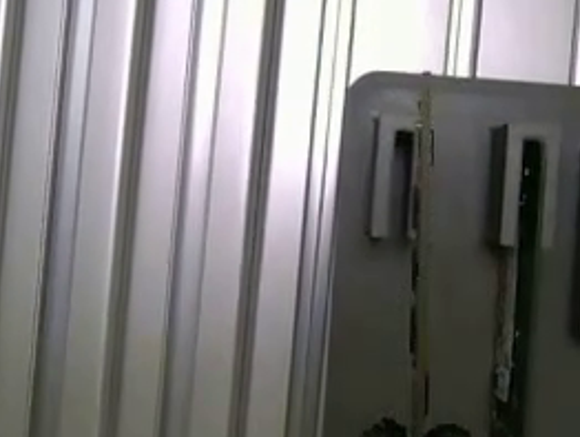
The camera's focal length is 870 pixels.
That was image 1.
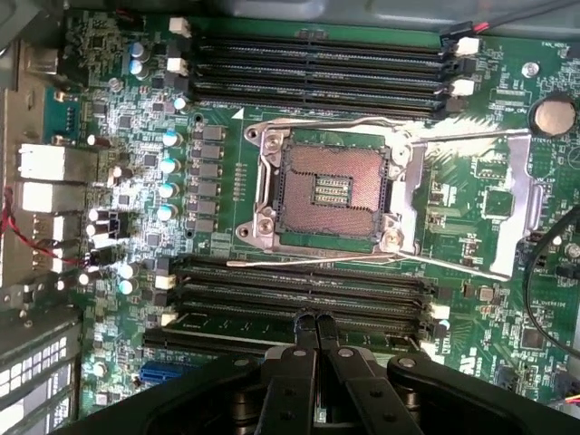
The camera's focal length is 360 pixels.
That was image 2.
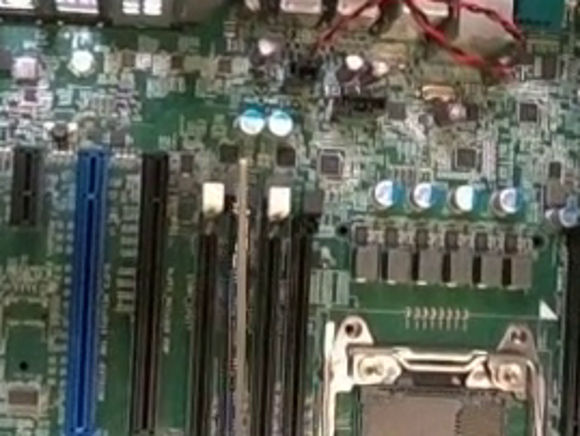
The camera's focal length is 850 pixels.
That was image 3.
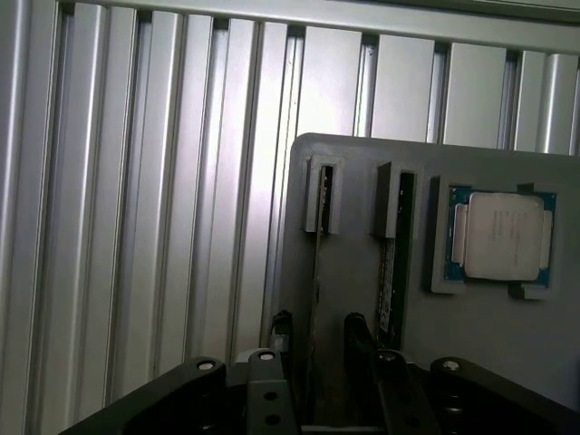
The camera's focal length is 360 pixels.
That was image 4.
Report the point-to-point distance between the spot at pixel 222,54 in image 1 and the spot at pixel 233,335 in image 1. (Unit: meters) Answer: About 0.087 metres
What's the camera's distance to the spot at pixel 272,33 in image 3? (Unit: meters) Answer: About 0.289 metres
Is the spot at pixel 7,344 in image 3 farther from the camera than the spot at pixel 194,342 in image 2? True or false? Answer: True
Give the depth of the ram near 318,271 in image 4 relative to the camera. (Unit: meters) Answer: About 0.170 metres
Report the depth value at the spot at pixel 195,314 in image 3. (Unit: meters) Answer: About 0.274 metres
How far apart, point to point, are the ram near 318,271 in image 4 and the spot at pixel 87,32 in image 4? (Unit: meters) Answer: About 0.173 metres
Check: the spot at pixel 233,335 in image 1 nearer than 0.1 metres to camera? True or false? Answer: False
